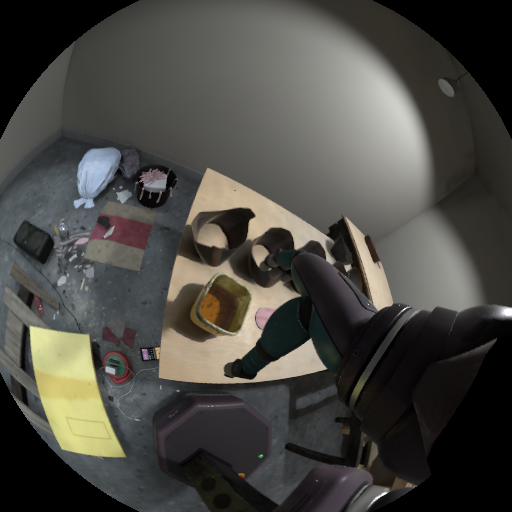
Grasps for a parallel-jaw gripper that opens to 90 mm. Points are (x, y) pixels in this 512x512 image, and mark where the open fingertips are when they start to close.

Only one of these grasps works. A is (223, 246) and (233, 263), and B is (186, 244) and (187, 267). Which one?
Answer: A

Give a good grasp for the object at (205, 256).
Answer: [[223, 246], [223, 268]]

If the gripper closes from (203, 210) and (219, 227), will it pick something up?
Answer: Yes

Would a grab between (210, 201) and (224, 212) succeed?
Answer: No

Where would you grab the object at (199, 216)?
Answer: [[200, 211], [204, 230]]

